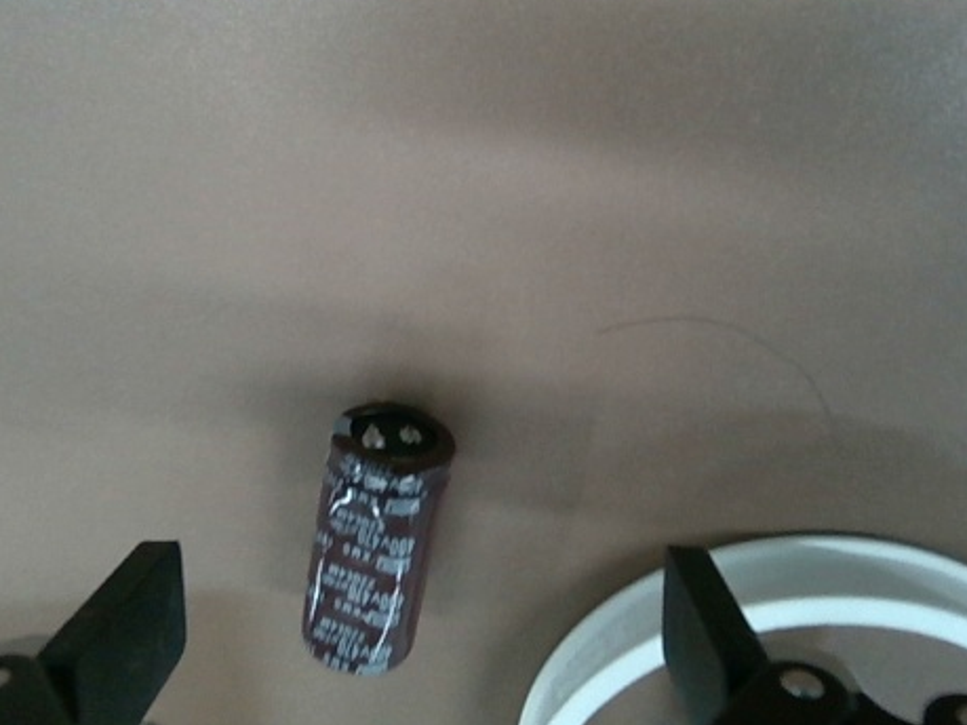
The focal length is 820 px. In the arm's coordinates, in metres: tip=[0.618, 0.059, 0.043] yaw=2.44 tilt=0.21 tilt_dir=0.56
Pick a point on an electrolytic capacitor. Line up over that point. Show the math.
Electrolytic capacitor: at (376, 536)
Spot straight below the gripper: (436, 517)
Error right in the picture ≈ -0.014 m
Error up in the picture ≈ -0.004 m
Picture right, in the arm's axes = (cos(yaw), sin(yaw)) = (cos(2.44), sin(2.44)) = (-0.764, 0.645)
Picture up, in the arm's axes = (-sin(yaw), cos(yaw)) = (-0.645, -0.764)
Move = error right * picture right + error up * picture up = -0.014 * (-0.764, 0.645) + (-0.004) * (-0.645, -0.764) = (0.013, -0.006) m
Goal = tip + move = (0.618, 0.059) + (0.013, -0.006) = (0.631, 0.053) m
Length of the move = sqrt(0.013^2 + (-0.006)^2) = 0.014 m
Lined up already (within 0.02 m)? 0.014 < 0.02, so yes
